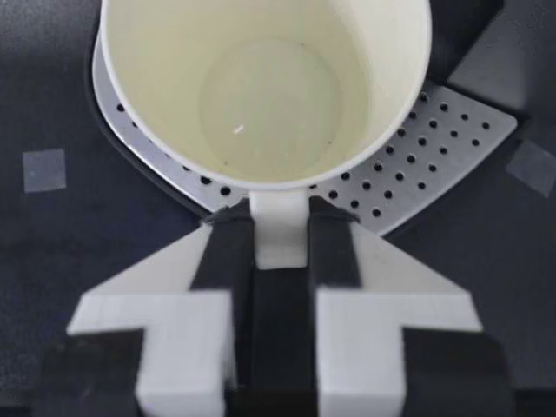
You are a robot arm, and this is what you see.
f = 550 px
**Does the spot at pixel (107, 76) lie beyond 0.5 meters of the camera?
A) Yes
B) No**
B)

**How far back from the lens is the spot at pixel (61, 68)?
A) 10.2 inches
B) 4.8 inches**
A)

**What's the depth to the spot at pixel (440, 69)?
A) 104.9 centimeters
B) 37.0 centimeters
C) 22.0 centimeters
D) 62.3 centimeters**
C)

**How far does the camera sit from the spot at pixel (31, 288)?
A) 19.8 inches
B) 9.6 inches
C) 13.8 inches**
B)

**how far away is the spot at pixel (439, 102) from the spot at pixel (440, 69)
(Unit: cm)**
1.3 centimeters

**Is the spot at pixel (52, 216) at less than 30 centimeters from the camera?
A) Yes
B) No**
A)

